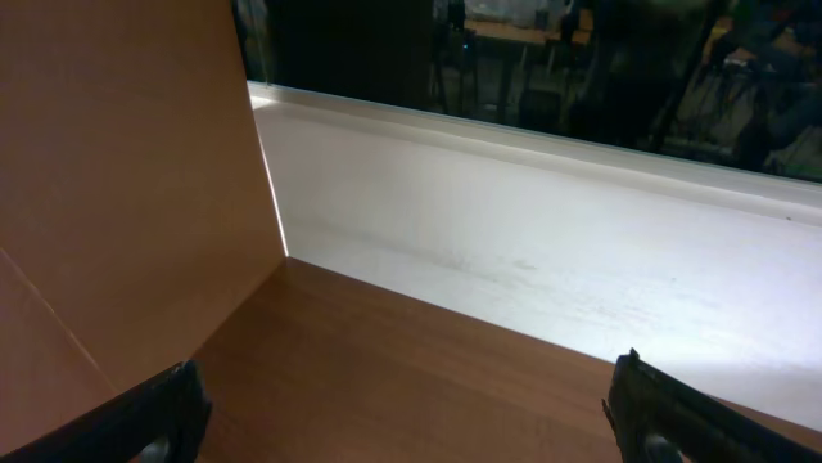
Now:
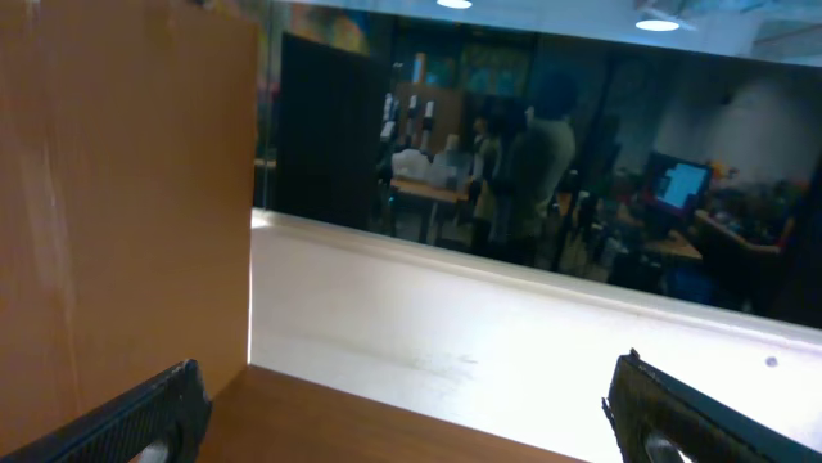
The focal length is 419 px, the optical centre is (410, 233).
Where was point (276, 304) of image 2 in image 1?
[301, 196]
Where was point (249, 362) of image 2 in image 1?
[287, 254]
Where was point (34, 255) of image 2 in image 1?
out of view
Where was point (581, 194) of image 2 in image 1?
[719, 21]
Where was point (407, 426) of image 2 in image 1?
[454, 331]
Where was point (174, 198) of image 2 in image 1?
[113, 84]
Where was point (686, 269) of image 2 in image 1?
out of view
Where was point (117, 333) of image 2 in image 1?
[90, 255]
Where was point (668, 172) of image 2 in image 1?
out of view
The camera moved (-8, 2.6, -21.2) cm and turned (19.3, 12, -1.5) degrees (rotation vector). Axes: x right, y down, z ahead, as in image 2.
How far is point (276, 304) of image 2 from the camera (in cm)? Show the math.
In image 1: (301, 196)
Lens distortion: small
Without the rotation = (301, 196) rotated by (-19.3, -12, 1.5) degrees = (194, 338)
Disparity in x = 194 − 276 = -82 px
Pixels from centre = 194 − 410 = -216 px
Depth = (focal length × move right − pixels from centre × move ahead) ÷ disparity = (419 × (-8) − (-216) × (-21.2)) ÷ (-82) = (-3352 − 4579.2) ÷ (-82) = -7931.2 ÷ (-82) = 96.7 cm
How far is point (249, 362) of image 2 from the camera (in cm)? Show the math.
In image 1: (287, 254)
Lens distortion: small
Without the rotation = (287, 254) rotated by (-19.3, -12, 1.5) degrees = (165, 409)
Disparity in x = 165 − 249 = -84 px
Pixels from centre = 165 − 410 = -245 px
Depth = (focal length × move right − pixels from centre × move ahead) ÷ disparity = (419 × (-8) − (-245) × (-21.2)) ÷ (-84) = (-3352 − 5194) ÷ (-84) = -8546 ÷ (-84) = 101.7 cm
